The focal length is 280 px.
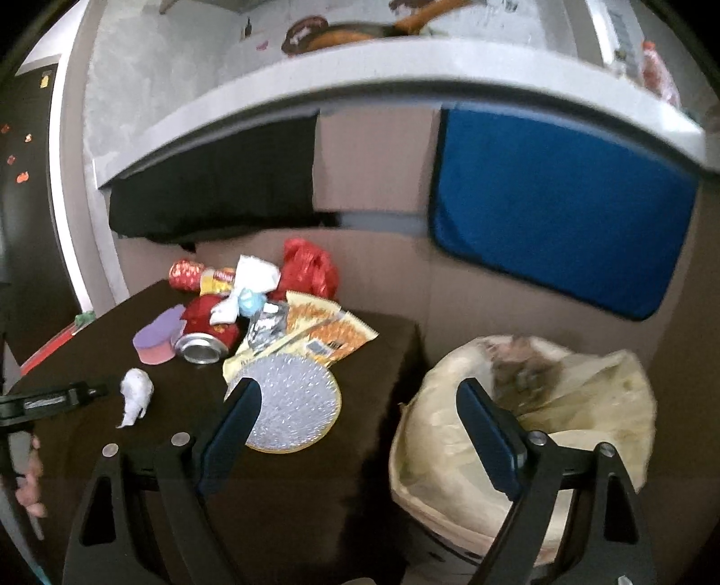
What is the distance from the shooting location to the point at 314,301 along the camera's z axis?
0.34 meters

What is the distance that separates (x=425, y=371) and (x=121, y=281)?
0.96 m

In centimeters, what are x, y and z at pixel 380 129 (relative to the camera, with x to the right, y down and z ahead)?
(2.5, -19.9, 26.7)

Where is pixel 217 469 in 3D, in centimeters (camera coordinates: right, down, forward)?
(-4.2, 4.9, 6.5)

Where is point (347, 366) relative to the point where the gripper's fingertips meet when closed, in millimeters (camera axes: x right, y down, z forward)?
(-13, 29, 165)

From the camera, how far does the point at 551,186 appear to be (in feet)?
0.72

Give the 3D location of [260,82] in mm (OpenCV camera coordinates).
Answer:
(-125, -285, 252)

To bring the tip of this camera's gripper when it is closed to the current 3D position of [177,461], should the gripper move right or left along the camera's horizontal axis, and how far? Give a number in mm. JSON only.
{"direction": "left", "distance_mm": 52}

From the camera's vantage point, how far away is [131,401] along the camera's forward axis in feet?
0.68

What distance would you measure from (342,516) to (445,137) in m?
0.35

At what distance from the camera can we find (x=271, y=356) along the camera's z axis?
26.9 cm

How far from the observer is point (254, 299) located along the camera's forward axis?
1.098ft

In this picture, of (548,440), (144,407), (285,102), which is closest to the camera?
(548,440)

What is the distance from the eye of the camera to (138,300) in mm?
445

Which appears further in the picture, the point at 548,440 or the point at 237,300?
the point at 237,300

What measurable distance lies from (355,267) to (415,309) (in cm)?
9.7

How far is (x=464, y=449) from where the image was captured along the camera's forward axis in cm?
16.1

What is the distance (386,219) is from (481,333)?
192mm

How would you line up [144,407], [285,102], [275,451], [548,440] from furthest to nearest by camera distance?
[285,102] → [144,407] → [275,451] → [548,440]

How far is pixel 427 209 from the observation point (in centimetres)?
29.6

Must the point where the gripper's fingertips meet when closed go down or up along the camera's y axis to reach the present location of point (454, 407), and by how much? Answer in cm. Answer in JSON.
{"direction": "down", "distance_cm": 4.4}

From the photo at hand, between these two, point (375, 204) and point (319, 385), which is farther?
point (375, 204)

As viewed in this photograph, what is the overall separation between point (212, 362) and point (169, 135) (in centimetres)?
40.6

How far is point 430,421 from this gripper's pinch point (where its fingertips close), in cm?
9.4

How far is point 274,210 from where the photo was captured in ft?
1.15

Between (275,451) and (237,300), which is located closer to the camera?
(275,451)

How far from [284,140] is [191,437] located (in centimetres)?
34.5
